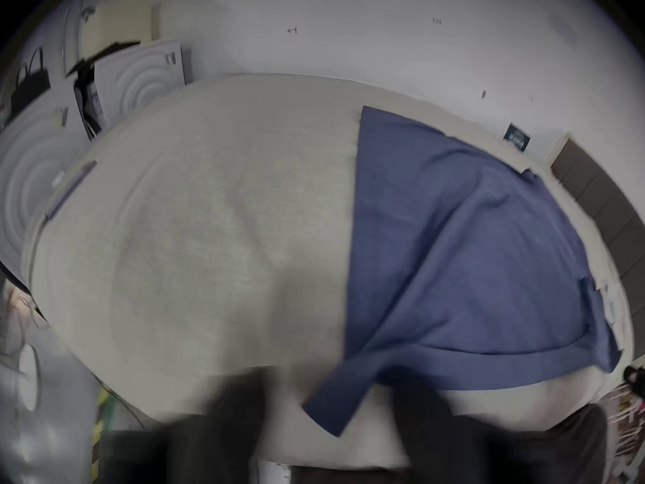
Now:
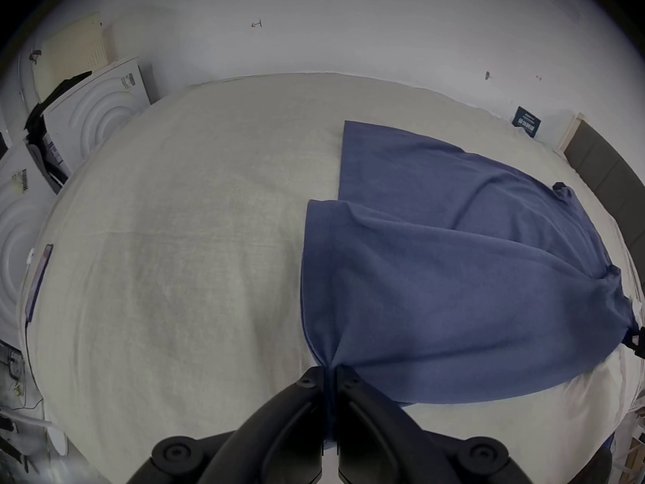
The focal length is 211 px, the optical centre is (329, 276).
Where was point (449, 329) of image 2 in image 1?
[419, 196]
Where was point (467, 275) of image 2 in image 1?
[429, 180]
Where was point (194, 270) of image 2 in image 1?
[232, 137]
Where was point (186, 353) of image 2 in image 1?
[214, 174]
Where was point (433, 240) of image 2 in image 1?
[405, 156]
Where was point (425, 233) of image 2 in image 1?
[400, 151]
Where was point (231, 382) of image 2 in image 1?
[255, 190]
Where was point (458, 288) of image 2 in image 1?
[423, 183]
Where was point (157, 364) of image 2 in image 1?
[177, 184]
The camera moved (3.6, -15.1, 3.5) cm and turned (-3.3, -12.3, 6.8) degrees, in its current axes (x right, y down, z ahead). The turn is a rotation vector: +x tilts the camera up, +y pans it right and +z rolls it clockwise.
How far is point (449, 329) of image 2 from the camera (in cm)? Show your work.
Match in image 1: (419, 196)
Lens distortion: too large to triangulate
Depth ≈ 14.1 cm
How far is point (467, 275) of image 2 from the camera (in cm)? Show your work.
Match in image 1: (429, 180)
Lens distortion: too large to triangulate
Depth ≈ 16.0 cm
